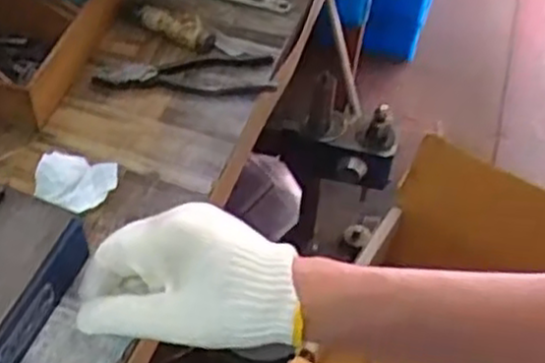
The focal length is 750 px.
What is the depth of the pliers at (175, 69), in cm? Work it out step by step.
Edges: (98, 86), (272, 82)
Physical span across the line of sight: about 15.0 cm
Apparent span = sqrt((272 - 98)^2 + (86 - 82)^2) = 174 px
Depth = focal length * physical span / apparent span = 750 * 15.0 / 174 = 64.7 cm
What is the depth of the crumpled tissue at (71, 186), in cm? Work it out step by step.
Edges: (35, 181), (118, 181)
Physical span across the line of sight: about 6.4 cm
Apparent span = 118 - 35 = 83 px
Depth = focal length * physical span / apparent span = 750 * 6.4 / 83 = 57.8 cm
